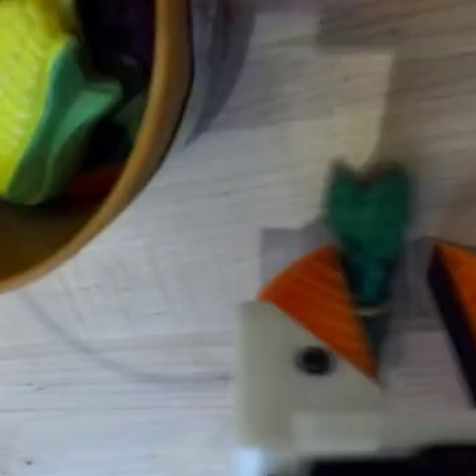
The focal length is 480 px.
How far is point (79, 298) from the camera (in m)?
0.230
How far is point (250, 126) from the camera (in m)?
0.191
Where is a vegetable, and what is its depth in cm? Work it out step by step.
Pixel: (368, 232)
Endpoints: (366, 169), (366, 308)
Span in pixels = 308 - 169 = 139 px
Actual span ≈ 5.7 cm
Depth = focal length · actual span / span in pixels = 480 · 5.7 / 139 = 19.7 cm
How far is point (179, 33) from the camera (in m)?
0.091
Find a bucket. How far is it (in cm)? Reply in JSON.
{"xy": [152, 158], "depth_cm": 10.8}
